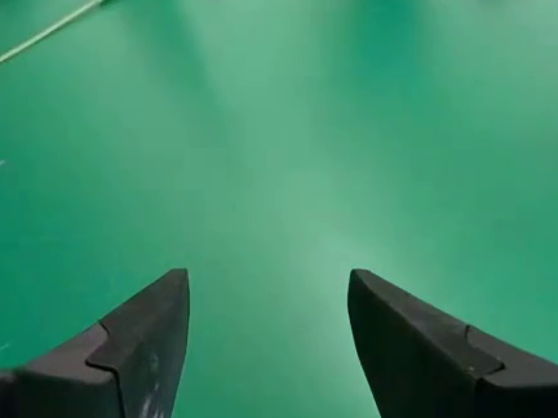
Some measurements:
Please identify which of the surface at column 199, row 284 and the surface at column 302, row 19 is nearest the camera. surface at column 199, row 284
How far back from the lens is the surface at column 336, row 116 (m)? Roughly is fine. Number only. 0.31
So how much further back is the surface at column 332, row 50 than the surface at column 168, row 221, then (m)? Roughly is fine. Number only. 0.07
